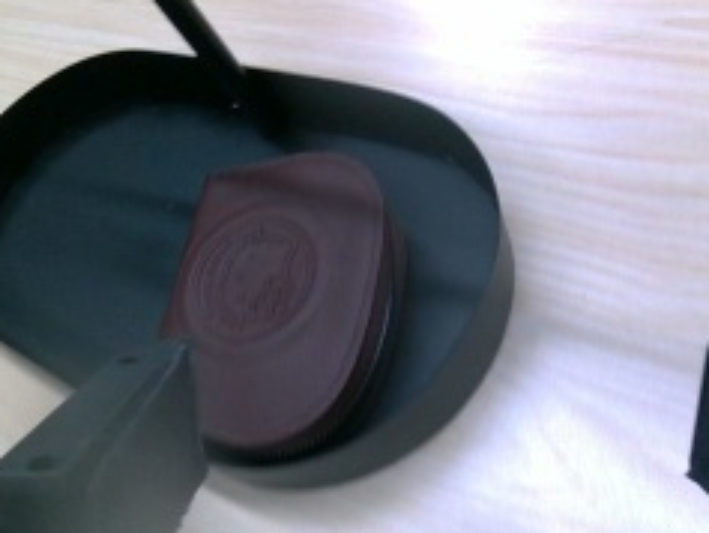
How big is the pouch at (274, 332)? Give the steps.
Real span: about 11.0 cm
Edges: (239, 453), (328, 154)
Apparent span = sqrt((328 - 239)^2 + (453 - 154)^2) = 312 px
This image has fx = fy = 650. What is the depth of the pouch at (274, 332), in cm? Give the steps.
Depth = focal length * real span / apparent span = 650 * 11.0 / 312 = 22.9 cm
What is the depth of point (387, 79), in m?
0.30
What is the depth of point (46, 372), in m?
0.28
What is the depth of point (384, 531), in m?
0.20
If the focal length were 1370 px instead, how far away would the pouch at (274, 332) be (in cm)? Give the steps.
Depth = focal length * real span / apparent span = 1370 * 11.0 / 312 = 48.3 cm
